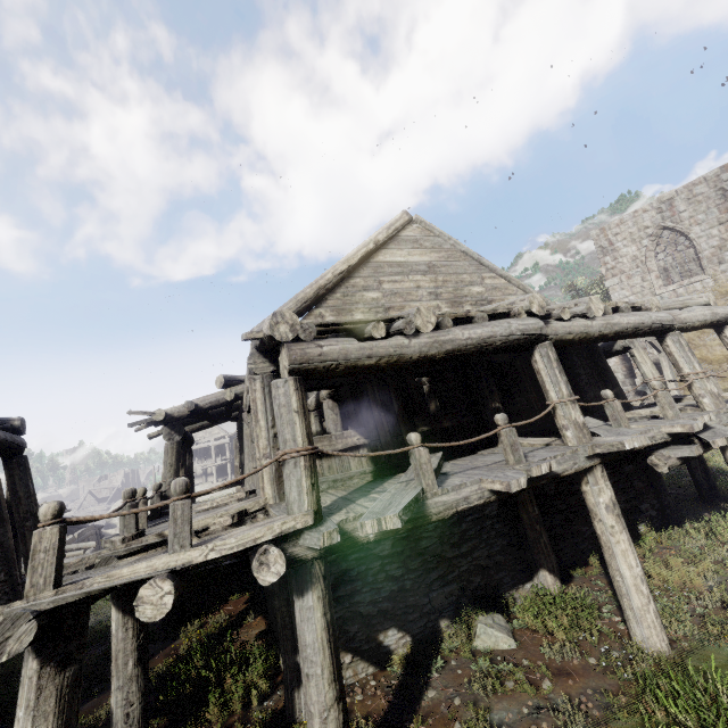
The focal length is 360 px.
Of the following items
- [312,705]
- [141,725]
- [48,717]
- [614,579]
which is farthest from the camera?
[614,579]

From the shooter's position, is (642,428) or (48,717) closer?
(48,717)

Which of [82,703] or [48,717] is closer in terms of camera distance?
[48,717]

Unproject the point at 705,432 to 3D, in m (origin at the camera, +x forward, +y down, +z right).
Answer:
(6.79, 1.28, 6.38)

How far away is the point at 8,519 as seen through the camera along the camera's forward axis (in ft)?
38.5

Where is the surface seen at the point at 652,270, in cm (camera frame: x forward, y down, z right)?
(1812, -467, 1436)

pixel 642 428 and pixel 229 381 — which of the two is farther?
pixel 229 381

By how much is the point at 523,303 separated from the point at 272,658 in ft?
25.2

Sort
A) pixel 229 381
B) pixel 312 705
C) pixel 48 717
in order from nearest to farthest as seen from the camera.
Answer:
pixel 48 717, pixel 312 705, pixel 229 381

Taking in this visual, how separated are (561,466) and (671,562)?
4.16 meters

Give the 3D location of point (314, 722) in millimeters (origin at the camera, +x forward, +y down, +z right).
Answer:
(3557, 3507, -483)

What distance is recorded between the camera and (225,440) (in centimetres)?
4328

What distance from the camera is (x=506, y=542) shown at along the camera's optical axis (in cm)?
725

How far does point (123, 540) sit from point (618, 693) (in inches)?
271

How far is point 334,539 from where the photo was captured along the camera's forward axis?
3.76 metres

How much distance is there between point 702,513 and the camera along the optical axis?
9.49m

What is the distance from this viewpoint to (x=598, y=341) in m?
7.32

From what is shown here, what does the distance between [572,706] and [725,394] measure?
29.9 feet

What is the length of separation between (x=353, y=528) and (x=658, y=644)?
4.76m

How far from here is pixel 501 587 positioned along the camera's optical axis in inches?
273

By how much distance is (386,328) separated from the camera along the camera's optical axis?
597 cm

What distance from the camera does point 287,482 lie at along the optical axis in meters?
4.28

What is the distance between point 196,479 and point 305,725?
4861cm
